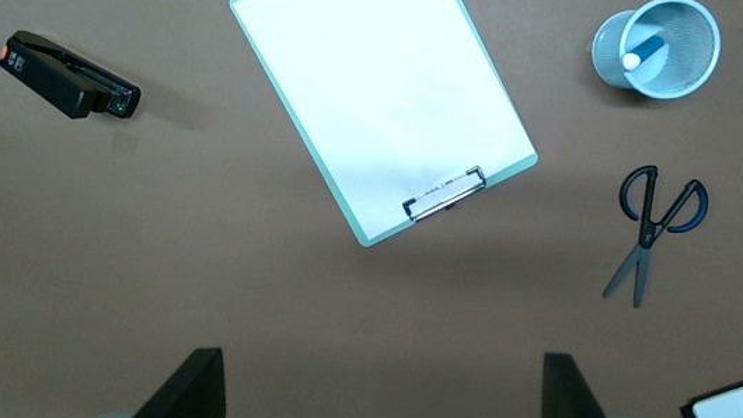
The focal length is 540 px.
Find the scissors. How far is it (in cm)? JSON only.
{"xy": [649, 229], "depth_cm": 60.3}
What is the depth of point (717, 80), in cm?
57.8
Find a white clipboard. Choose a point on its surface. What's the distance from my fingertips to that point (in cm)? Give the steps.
Where the fingertips would meet: pixel (388, 365), depth ≈ 16.4 cm
White clipboard: pixel (362, 35), depth ≈ 58.1 cm
Ahead = object depth - fingertip depth = 58.1 - 16.4 = 41.7 cm
Right of the fingertips ≈ -5.5 cm
Down from the fingertips ≈ -20.1 cm
Distance = √(ahead² + right² + down²) = √(41.7² + (-5.5)² + (-20.1)²) = 46.6 cm
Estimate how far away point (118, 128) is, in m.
0.608
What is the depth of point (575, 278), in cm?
61.9
